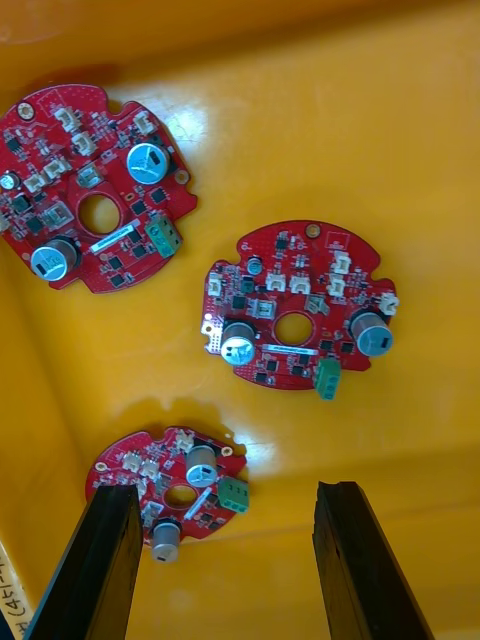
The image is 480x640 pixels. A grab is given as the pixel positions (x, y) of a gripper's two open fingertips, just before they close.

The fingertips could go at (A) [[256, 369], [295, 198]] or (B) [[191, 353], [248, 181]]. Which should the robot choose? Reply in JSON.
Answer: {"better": "A", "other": "slips"}

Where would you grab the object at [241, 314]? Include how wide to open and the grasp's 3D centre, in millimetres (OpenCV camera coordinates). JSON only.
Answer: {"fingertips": [[211, 212], [229, 373]], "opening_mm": 82, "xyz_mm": [-4, -6, 194]}

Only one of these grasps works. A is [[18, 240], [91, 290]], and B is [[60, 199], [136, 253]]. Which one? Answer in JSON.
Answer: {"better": "A", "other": "misses"}

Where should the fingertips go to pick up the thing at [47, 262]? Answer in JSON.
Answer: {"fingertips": [[32, 222], [85, 289]]}

